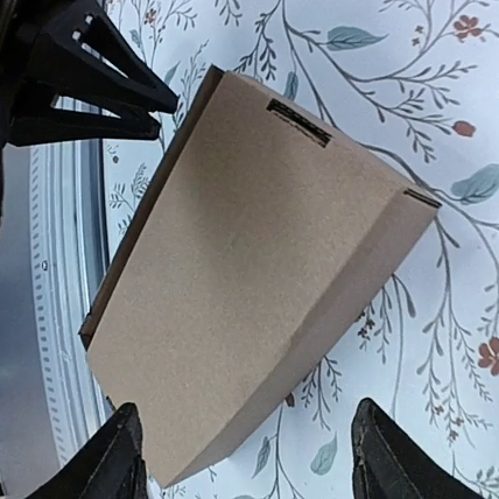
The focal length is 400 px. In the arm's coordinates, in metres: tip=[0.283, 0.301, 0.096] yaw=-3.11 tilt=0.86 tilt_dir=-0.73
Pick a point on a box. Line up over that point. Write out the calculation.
Box: pixel (272, 225)
Spot straight below the gripper: (374, 354)
Gap right in the picture ≈ -0.015 m
Gap up in the picture ≈ 0.055 m
Picture right, in the arm's axes = (cos(yaw), sin(yaw)) = (cos(-3.11), sin(-3.11)) = (-1.000, -0.032)
Picture up, in the arm's axes = (-sin(yaw), cos(yaw)) = (0.032, -1.000)
Move = gap right * picture right + gap up * picture up = -0.015 * (-1.000, -0.032) + 0.055 * (0.032, -1.000) = (0.017, -0.055) m
Target = tip + move = (0.283, 0.301) + (0.017, -0.055) = (0.300, 0.246) m
Distance to move = sqrt(0.017^2 + (-0.055)^2) = 0.058 m
Lined up before the move (within 0.02 m)? 0.058 >= 0.02, so no
